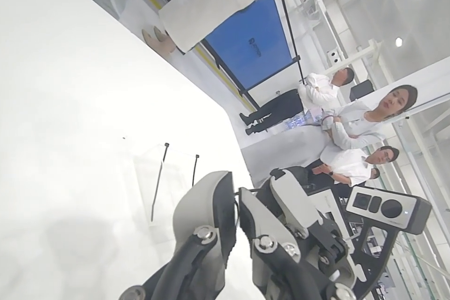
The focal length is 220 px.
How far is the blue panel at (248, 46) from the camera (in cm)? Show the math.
Actual size ≈ 74.8 cm
Edges: (223, 62), (281, 27)
Size in pixels = √((281 - 223)² + (62 - 27)²) = 68 px
Distance = focal length · actual size / size in pixels = 220 · 74.8 / 68 = 242.0 cm
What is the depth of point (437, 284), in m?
3.518
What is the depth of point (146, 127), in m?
0.326
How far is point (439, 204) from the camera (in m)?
3.345
